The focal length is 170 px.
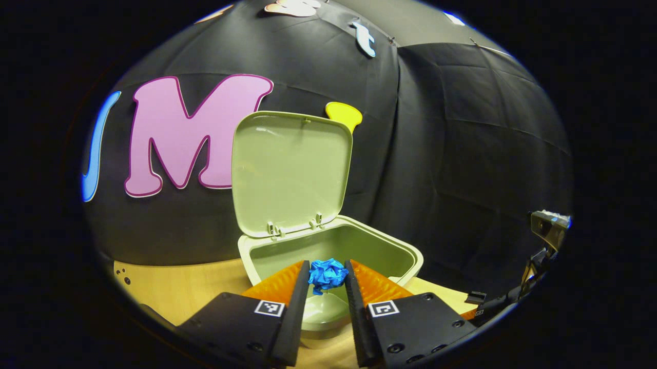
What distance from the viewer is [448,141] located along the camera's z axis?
0.63 metres

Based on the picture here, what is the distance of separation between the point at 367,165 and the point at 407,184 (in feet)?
0.98

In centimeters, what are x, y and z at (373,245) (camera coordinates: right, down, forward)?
(7.7, 10.4, 25.3)

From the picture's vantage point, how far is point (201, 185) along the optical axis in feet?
0.95

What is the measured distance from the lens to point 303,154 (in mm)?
237

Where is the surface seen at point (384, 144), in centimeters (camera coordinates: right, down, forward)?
(27.4, -24.9, 73.0)

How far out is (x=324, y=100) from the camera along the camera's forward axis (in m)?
0.43

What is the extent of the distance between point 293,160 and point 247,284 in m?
0.44

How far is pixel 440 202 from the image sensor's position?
682 millimetres

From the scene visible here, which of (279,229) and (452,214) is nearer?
(279,229)

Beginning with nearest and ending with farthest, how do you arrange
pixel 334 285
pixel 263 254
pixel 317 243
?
1. pixel 334 285
2. pixel 263 254
3. pixel 317 243

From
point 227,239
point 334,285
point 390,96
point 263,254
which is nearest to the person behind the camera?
point 334,285

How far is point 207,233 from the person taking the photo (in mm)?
335

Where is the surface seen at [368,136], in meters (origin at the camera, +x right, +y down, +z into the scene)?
(0.169, -0.251, 0.628)

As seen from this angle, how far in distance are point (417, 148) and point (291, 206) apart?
773mm

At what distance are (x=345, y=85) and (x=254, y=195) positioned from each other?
521mm

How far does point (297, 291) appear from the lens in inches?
3.27

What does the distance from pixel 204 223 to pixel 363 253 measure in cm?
37.9

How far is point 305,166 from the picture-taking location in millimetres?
245

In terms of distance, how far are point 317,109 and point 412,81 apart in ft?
2.48

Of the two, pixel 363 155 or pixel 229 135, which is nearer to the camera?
pixel 229 135

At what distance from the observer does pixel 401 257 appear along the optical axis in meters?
0.22

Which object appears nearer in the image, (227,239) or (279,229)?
(279,229)
